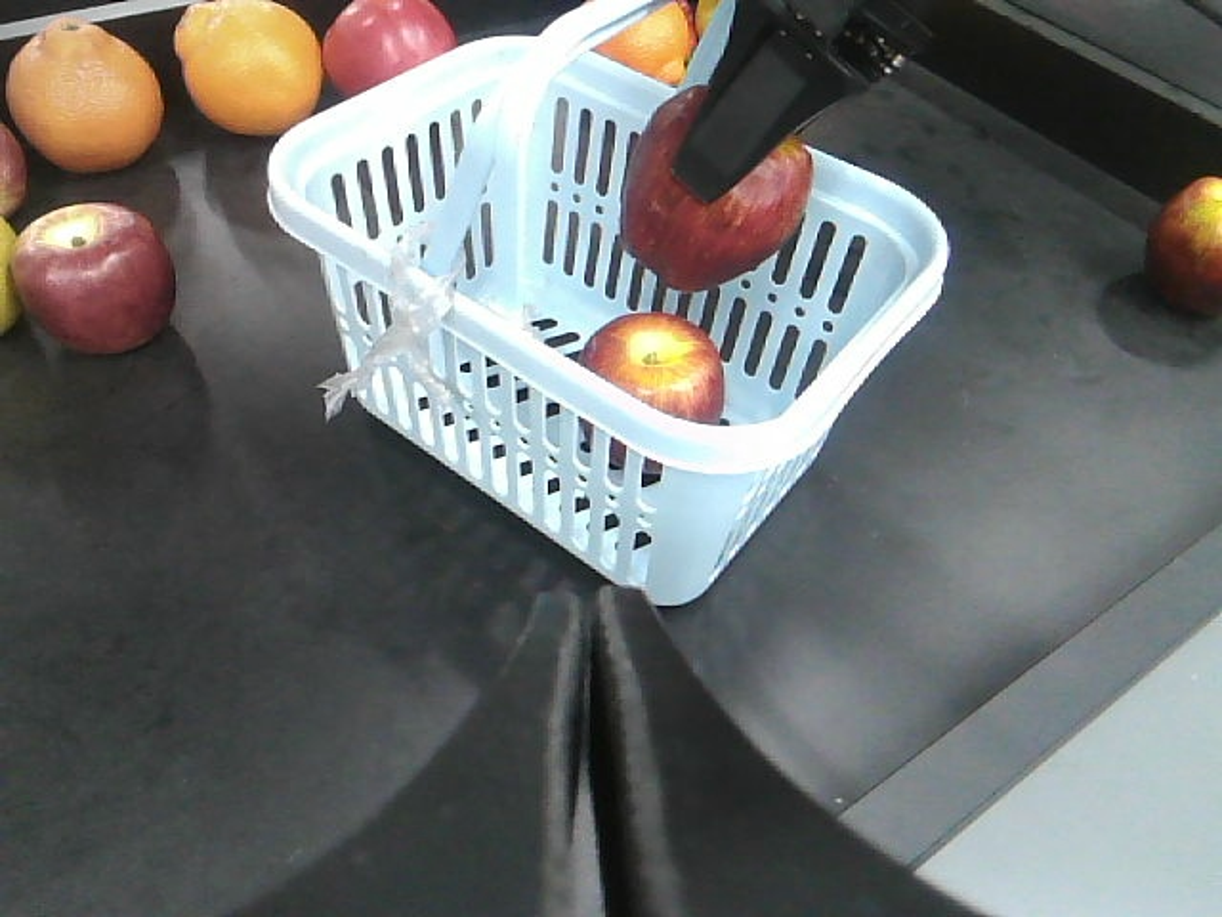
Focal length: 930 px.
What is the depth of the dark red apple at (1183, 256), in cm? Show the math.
Actual size ~ 7.6 cm
Edge pixels: (1183, 188), (1183, 310)
Apparent size = 310 - 188 = 122 px
Depth = focal length * actual size / apparent size = 930 * 7.6 / 122 = 57.9 cm
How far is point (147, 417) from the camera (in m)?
0.500
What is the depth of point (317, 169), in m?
0.426
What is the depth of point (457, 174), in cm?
32.1
